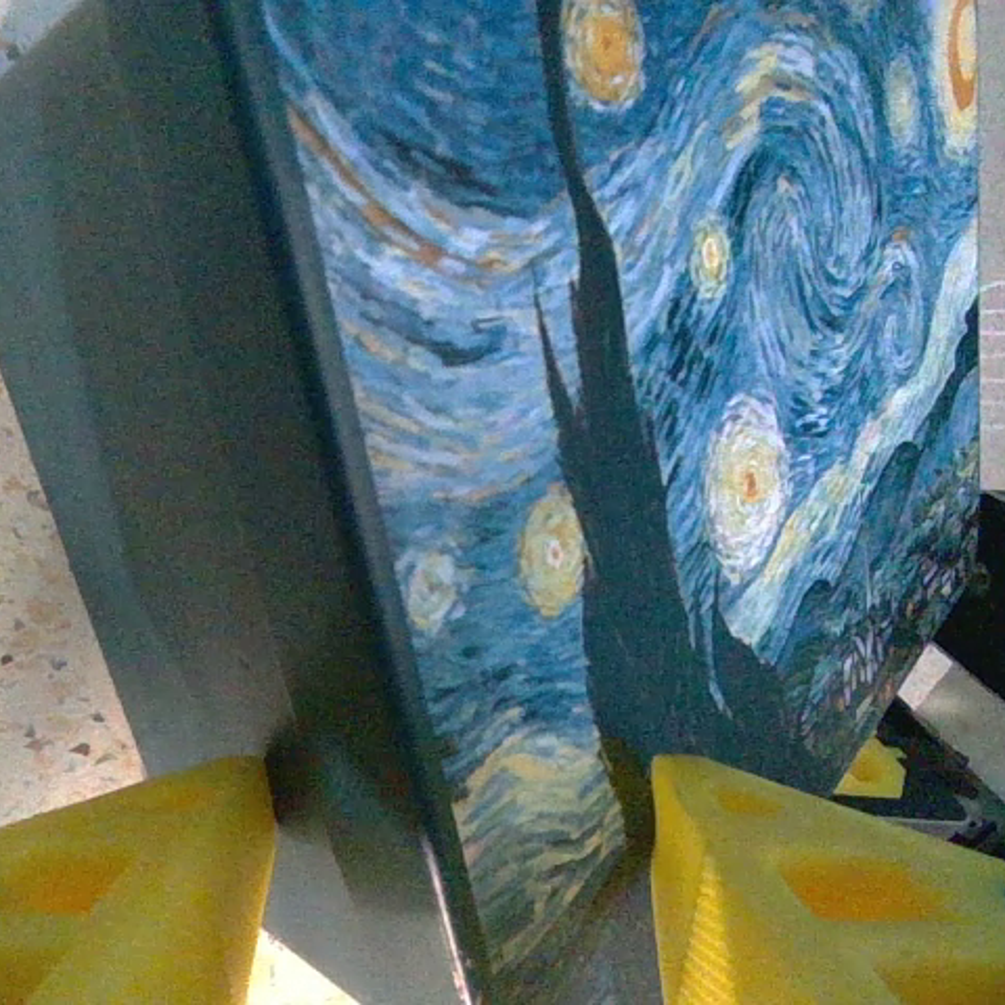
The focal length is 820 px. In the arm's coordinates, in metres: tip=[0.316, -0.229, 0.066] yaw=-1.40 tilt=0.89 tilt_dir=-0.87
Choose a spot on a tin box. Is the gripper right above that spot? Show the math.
Tin box: at (654, 419)
Where the gripper would land: (452, 800)
Gap right in the image ~ 0.011 m
Gap up in the image ~ 0.044 m
Image right, in the arm's axes = (cos(yaw), sin(yaw)) = (cos(-1.40), sin(-1.40)) = (0.170, -0.985)
Image up, in the arm's axes = (-sin(yaw), cos(yaw)) = (0.985, 0.170)
Move = gap right * image right + gap up * image up = 0.011 * (0.170, -0.985) + 0.044 * (0.985, 0.170) = (0.045, -0.003) m
Goal = tip + move = (0.316, -0.229) + (0.045, -0.003) = (0.361, -0.232) m
Distance to move = sqrt(0.045**2 + (-0.003)**2) = 0.045 m
Lined up (within 0.02 m)? 0.045 >= 0.02, so no
